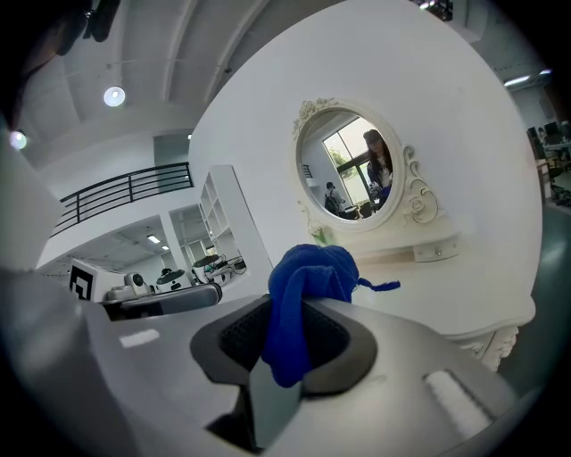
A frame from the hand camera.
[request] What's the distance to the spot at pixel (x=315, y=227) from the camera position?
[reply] 77.7 centimetres
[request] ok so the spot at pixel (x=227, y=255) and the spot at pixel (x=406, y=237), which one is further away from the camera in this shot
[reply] the spot at pixel (x=227, y=255)
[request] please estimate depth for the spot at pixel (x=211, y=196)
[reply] 135.4 centimetres
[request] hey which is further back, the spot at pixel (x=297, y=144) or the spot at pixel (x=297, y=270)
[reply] the spot at pixel (x=297, y=144)
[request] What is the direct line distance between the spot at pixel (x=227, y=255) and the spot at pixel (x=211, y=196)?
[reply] 79.0 centimetres
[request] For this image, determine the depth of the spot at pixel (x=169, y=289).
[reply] 162.0 centimetres
